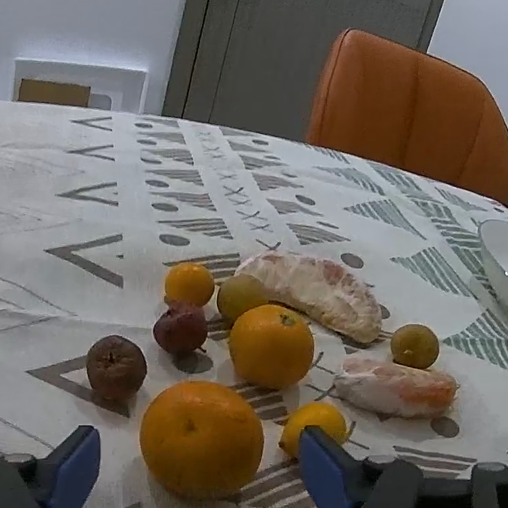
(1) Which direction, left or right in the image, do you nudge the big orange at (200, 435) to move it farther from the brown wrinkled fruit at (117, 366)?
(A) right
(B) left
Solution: A
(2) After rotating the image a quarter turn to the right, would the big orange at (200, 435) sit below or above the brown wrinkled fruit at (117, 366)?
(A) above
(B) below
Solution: B
